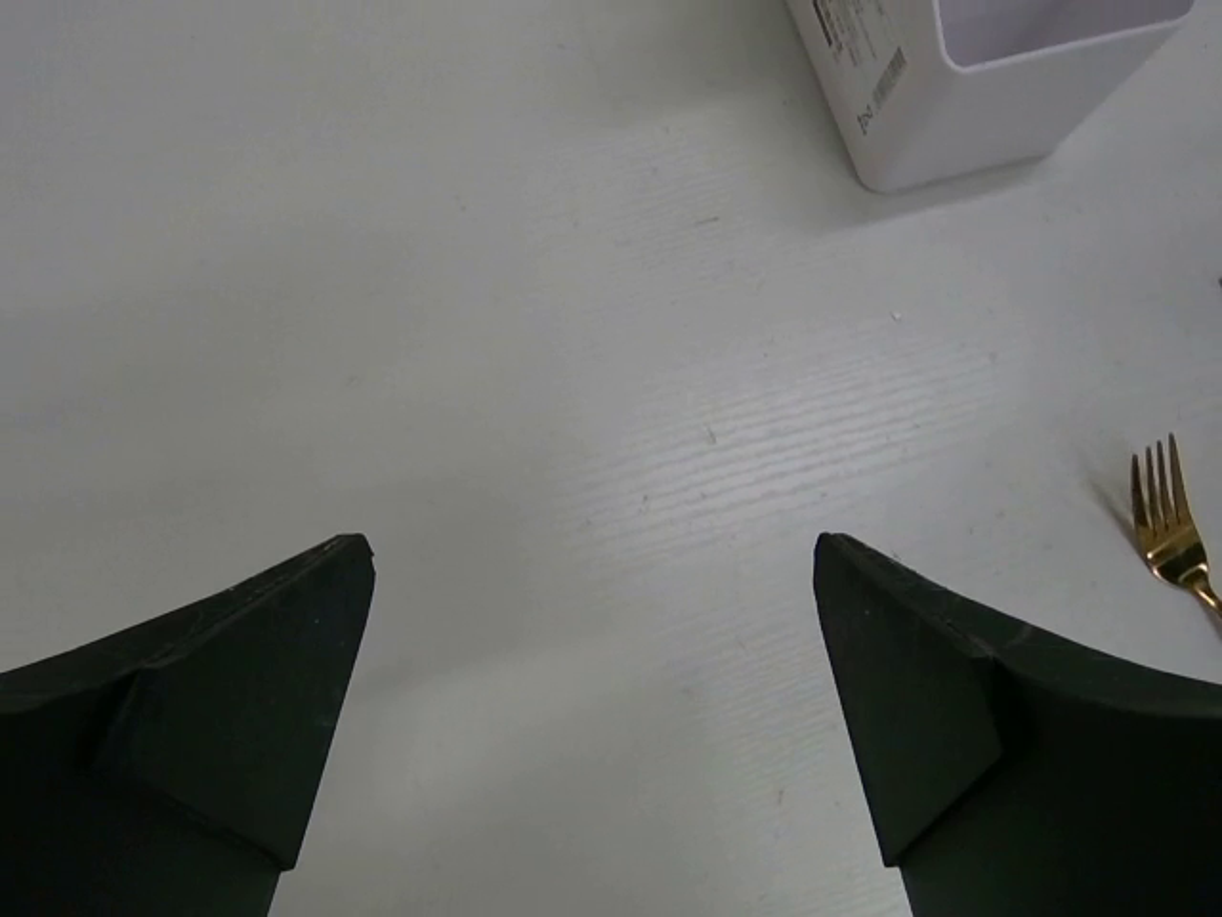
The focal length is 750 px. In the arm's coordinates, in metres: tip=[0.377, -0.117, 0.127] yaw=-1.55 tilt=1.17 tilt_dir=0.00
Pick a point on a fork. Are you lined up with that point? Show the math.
Fork: pixel (1169, 539)
Where the gripper would land if lowered straight down: (586, 606)
Gap right in the picture ≈ 0.215 m
Gap up in the picture ≈ 0.024 m
Picture right, in the arm's axes = (cos(yaw), sin(yaw)) = (cos(-1.55), sin(-1.55)) = (0.021, -1.000)
Picture up, in the arm's axes = (-sin(yaw), cos(yaw)) = (1.000, 0.021)
Move = gap right × picture right + gap up × picture up = 0.215 × (0.021, -1.000) + 0.024 × (1.000, 0.021) = (0.029, -0.214) m
Target = tip + move = (0.377, -0.117) + (0.029, -0.214) = (0.406, -0.331) m
Distance to move = √(0.029² + (-0.214)²) = 0.216 m
Lined up (within 0.02 m)? 0.216 ≥ 0.02, so no
